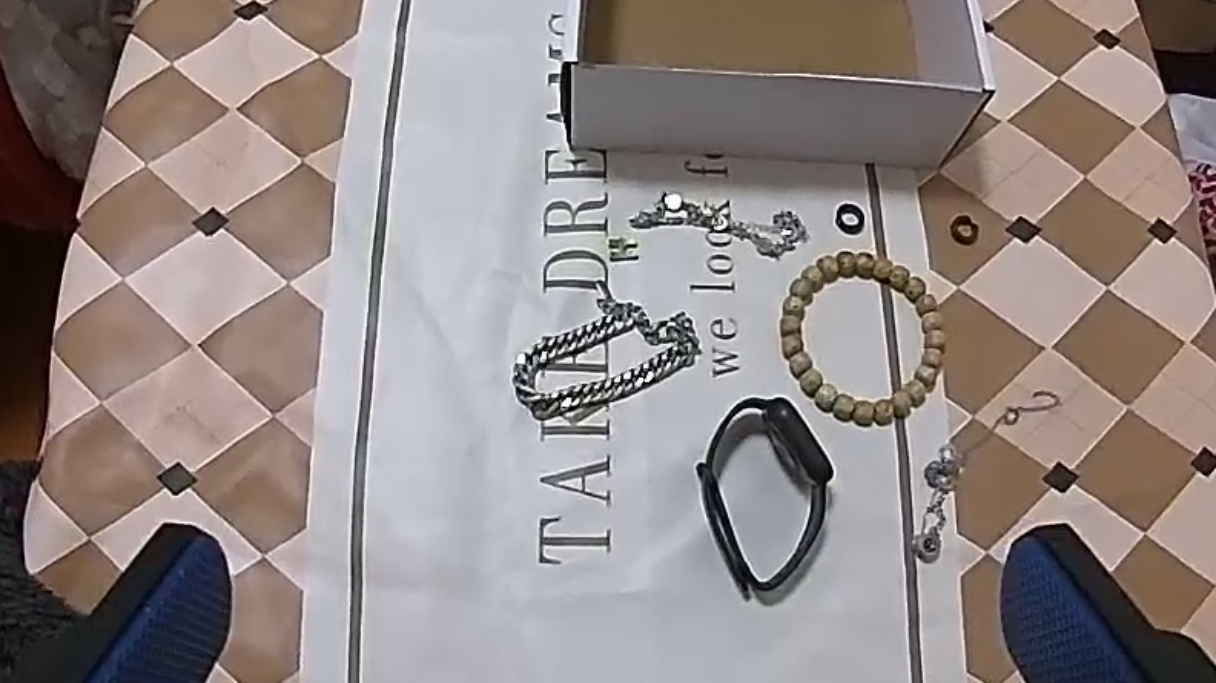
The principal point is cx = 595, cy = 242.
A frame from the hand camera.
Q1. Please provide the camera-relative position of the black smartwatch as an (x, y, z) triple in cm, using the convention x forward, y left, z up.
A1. (36.4, -6.6, -6.3)

